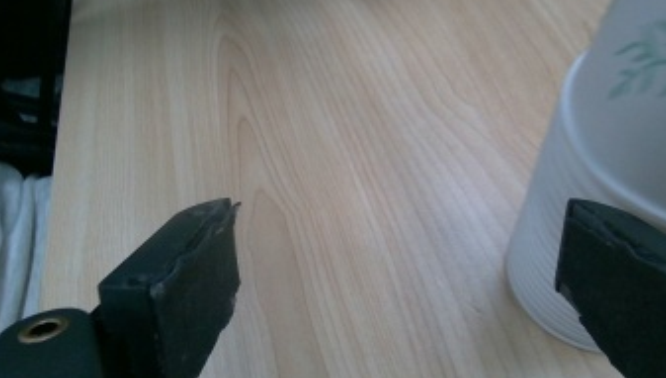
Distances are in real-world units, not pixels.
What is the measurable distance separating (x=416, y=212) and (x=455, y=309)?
5.2 centimetres

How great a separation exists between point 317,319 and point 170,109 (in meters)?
0.178

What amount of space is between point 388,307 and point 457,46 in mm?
175

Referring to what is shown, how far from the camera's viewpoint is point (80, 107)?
1.027 ft

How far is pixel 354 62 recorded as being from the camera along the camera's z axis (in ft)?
0.930

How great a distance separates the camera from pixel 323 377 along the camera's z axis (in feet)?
0.594

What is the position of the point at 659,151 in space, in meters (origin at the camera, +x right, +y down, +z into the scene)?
(0.064, -0.007, 0.080)

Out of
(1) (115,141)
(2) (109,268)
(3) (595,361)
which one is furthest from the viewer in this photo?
(1) (115,141)

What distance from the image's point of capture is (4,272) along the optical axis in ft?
0.773

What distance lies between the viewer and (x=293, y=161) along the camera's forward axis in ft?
0.815

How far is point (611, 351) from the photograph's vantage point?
0.248 feet

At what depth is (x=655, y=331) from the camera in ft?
0.213

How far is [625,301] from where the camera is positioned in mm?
71

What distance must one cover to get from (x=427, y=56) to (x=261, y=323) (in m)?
0.189

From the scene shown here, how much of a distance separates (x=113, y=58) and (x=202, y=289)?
316 millimetres

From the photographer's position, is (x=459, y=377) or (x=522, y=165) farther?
(x=522, y=165)

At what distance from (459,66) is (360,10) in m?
0.092

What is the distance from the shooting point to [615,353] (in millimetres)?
74

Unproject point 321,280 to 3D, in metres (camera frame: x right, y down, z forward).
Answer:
(-0.005, 0.043, 0.205)

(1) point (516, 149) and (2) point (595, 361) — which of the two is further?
(1) point (516, 149)

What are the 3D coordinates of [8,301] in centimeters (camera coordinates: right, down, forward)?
(-16.6, 5.8, 23.0)

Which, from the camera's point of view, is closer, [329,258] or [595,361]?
[595,361]

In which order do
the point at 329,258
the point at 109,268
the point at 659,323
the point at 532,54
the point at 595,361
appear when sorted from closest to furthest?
1. the point at 659,323
2. the point at 595,361
3. the point at 329,258
4. the point at 109,268
5. the point at 532,54
